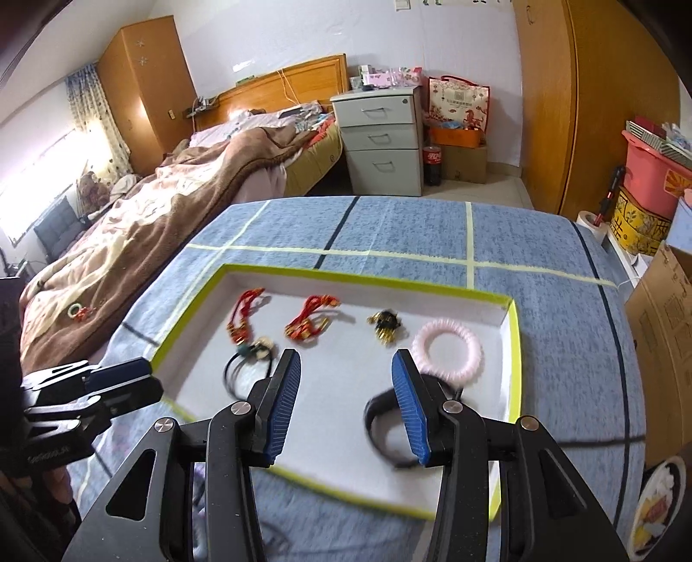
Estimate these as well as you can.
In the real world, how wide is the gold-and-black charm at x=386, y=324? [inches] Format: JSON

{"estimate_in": 0.8}

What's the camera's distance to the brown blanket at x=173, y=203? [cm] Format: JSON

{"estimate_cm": 67.4}

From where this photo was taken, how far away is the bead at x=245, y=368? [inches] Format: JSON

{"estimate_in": 8.1}

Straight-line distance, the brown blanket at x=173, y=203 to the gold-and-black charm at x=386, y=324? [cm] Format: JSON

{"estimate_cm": 79.4}

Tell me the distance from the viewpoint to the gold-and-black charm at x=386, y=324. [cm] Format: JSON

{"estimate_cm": 19.6}

